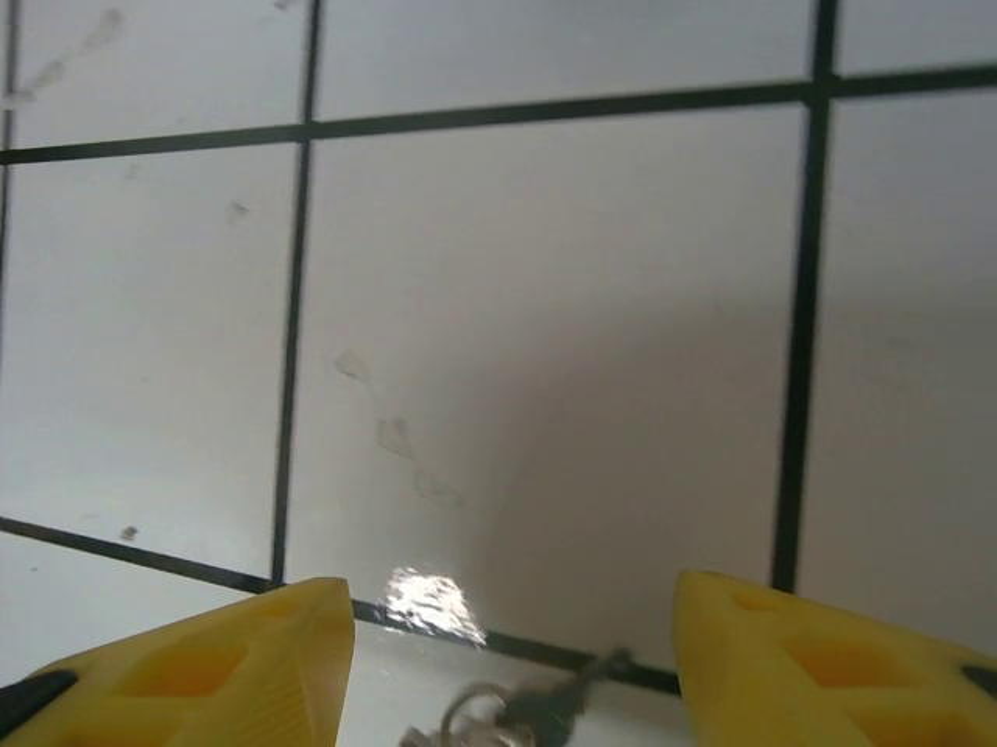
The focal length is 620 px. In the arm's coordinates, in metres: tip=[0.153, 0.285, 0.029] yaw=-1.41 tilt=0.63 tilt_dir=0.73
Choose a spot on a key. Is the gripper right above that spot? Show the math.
Key: at (546, 715)
Where the gripper would land: (552, 573)
Gap right in the picture ~ -0.002 m
Gap up in the picture ~ -0.026 m
Picture right, in the arm's axes = (cos(yaw), sin(yaw)) = (cos(-1.41), sin(-1.41)) = (0.160, -0.987)
Picture up, in the arm's axes = (-sin(yaw), cos(yaw)) = (0.987, 0.160)
Move = gap right * picture right + gap up * picture up = -0.002 * (0.160, -0.987) + (-0.026) * (0.987, 0.160) = (-0.026, -0.002) m
New position = tip + move = (0.153, 0.285) + (-0.026, -0.002) = (0.127, 0.283) m
Length of the move = sqrt((-0.026)**2 + (-0.002)**2) = 0.026 m
Lined up (within 0.02 m)? 0.026 >= 0.02, so no
